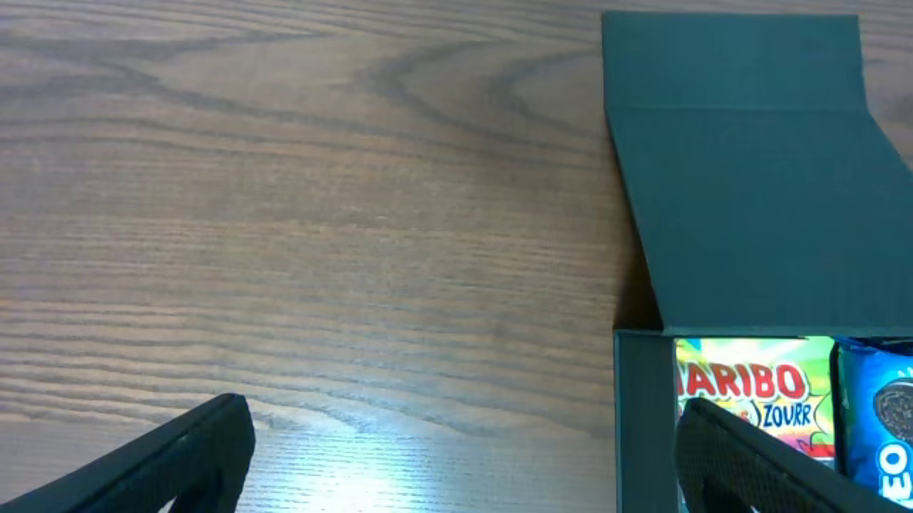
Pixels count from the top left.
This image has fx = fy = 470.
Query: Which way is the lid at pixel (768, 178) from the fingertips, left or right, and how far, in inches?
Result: Right by 8.1 in
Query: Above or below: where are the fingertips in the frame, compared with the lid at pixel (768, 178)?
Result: Below
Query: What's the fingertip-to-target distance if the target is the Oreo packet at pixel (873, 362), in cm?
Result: 32.3 cm
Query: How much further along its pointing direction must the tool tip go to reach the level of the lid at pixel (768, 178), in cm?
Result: 23.1 cm
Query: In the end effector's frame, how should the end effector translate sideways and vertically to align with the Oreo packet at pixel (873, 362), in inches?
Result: Right by 10.1 in and down by 4.4 in
